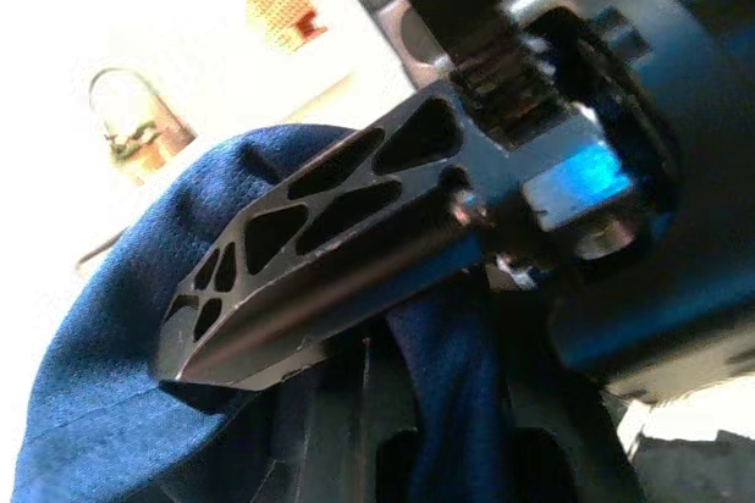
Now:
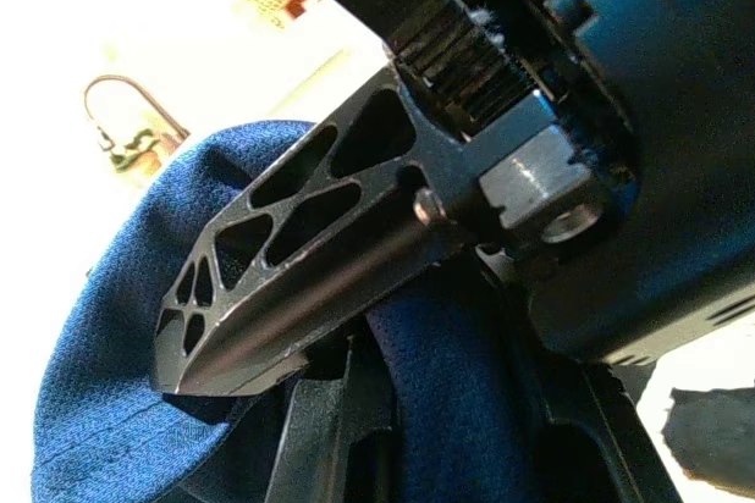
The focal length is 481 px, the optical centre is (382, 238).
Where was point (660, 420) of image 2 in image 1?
hidden
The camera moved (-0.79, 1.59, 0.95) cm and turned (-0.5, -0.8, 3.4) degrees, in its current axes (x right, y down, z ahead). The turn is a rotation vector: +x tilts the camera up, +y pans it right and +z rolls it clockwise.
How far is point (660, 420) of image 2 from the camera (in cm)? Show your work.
Same point in image 1: hidden, so can't triangulate
Estimated depth ≈ 41.2 cm
